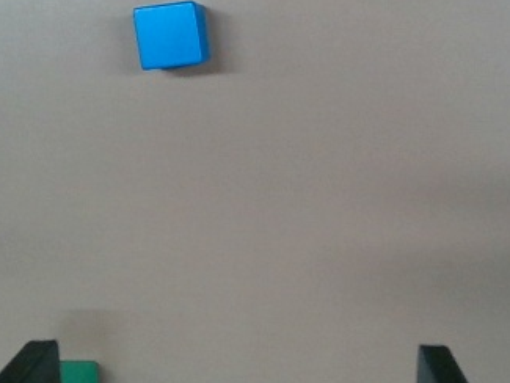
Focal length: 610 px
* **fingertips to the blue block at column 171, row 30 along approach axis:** 32.9cm
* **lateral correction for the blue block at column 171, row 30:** left
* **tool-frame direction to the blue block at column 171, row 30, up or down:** up
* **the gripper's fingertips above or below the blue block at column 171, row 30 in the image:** below
